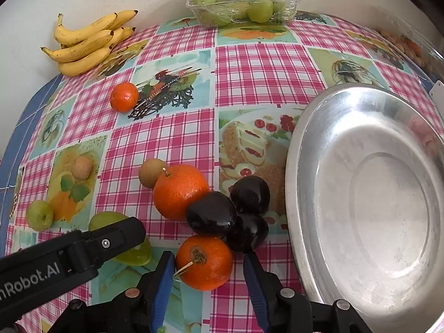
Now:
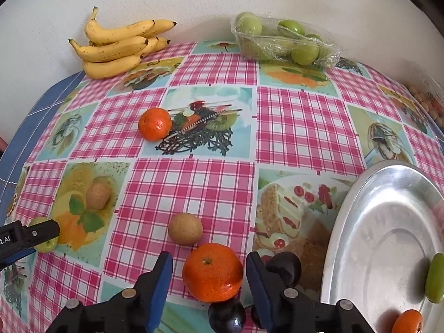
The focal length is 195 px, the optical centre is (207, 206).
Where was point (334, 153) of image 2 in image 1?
[295, 88]
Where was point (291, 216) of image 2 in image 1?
[254, 147]
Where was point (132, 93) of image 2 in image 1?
[105, 79]
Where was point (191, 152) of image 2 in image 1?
[157, 112]
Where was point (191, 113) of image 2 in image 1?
[157, 82]
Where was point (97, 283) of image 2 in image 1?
hidden
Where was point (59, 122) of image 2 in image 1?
[45, 122]
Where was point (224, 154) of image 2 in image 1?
[186, 107]
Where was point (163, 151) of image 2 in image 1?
[134, 117]
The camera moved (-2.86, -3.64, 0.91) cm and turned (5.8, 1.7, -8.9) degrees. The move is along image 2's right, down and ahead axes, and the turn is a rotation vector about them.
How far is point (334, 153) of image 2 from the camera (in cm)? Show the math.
Same point in image 1: (295, 88)
Lens distortion: too large to triangulate
Depth by eye: about 16.6 cm
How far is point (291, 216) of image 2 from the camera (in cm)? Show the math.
Same point in image 1: (254, 147)
Lens distortion: too large to triangulate
Depth by eye: about 15.0 cm
